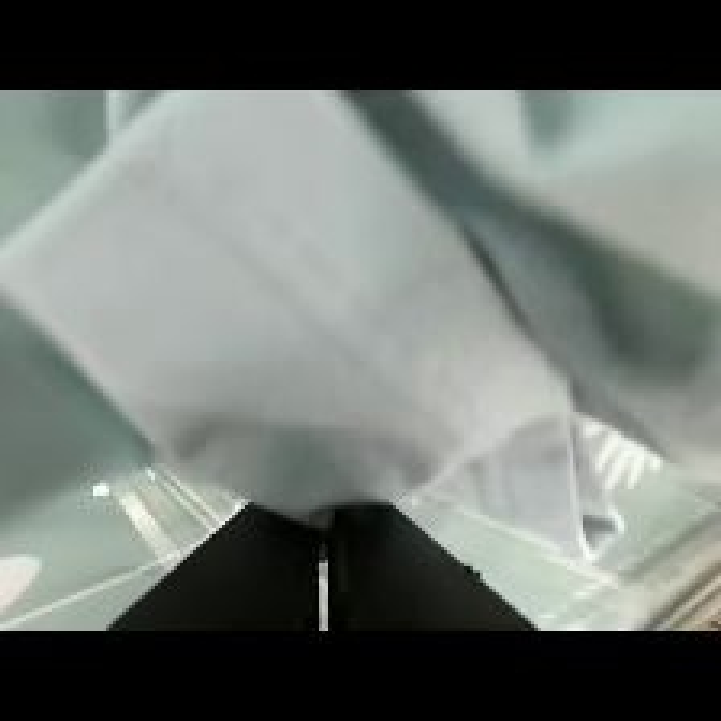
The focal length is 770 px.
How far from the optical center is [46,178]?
0.416 feet
